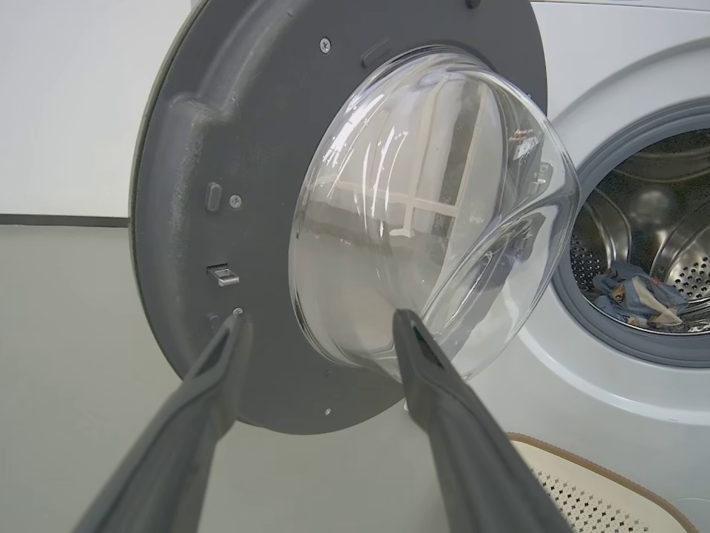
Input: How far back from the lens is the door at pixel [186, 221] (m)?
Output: 0.16 m
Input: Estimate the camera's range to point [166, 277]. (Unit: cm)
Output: 17 cm
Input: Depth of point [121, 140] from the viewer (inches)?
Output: 46 in
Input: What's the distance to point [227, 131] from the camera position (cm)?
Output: 16 cm
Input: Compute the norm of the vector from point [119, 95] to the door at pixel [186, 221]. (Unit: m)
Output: 1.28 m
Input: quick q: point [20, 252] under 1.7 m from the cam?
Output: Yes
